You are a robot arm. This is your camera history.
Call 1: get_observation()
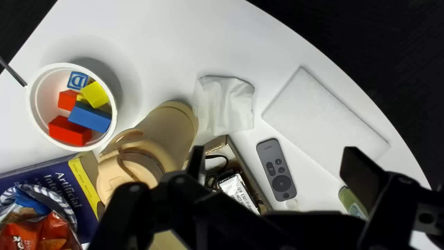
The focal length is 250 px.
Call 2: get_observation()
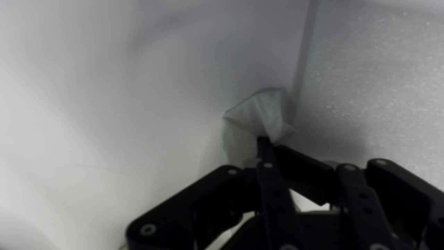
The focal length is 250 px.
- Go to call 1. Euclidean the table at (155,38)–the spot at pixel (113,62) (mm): 91
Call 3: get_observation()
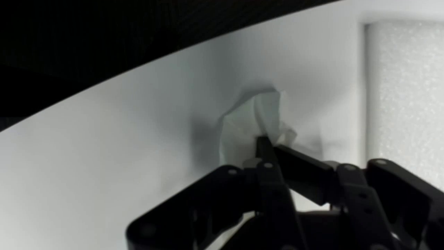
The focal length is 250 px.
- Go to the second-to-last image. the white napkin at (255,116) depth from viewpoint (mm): 167
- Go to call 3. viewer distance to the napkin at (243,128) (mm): 171
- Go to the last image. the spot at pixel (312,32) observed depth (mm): 172
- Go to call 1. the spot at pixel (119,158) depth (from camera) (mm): 271
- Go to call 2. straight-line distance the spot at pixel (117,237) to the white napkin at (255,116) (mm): 150
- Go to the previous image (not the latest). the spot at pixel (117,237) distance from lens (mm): 206
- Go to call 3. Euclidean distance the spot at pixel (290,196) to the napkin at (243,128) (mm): 80
